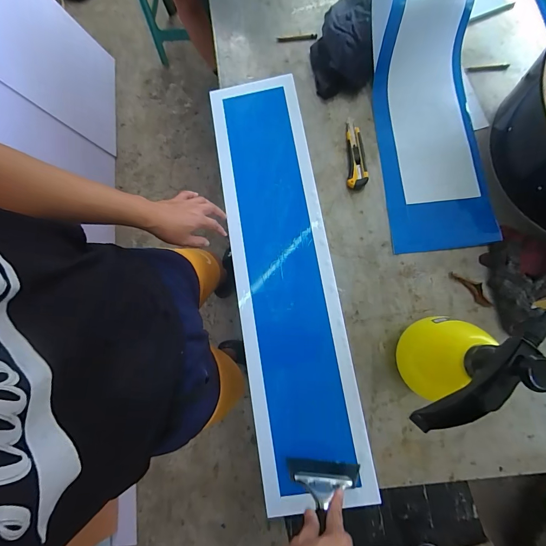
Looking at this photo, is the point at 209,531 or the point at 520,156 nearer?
the point at 520,156

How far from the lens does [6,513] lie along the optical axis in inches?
7.68

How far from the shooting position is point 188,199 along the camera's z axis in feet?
2.013

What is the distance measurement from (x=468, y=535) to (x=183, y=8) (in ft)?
6.290

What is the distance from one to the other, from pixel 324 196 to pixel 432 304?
0.307 metres

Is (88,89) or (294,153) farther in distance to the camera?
(88,89)

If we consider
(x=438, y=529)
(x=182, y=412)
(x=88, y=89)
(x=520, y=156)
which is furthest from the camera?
(x=88, y=89)

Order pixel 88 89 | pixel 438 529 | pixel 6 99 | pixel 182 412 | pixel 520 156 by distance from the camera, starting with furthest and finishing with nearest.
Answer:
pixel 88 89
pixel 6 99
pixel 438 529
pixel 520 156
pixel 182 412

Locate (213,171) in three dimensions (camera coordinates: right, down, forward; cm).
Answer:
(-29.2, -49.5, 157.6)

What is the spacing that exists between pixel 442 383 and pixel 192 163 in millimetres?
1454

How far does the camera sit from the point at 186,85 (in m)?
1.644

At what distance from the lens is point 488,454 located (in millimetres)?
553

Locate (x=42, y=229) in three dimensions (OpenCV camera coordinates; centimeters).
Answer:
(-22.1, -4.2, 31.1)

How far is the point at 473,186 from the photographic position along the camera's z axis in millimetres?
658

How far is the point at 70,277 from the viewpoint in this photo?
30.4 centimetres

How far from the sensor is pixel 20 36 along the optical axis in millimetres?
1393

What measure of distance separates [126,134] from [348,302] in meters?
1.521

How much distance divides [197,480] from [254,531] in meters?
0.280

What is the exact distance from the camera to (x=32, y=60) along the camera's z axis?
4.691 ft

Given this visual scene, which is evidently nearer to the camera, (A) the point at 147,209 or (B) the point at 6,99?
(A) the point at 147,209

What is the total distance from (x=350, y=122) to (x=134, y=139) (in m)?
1.301

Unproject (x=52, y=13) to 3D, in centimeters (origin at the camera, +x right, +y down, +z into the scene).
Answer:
(-94.8, -111.9, 139.9)

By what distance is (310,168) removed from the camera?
27.44 inches
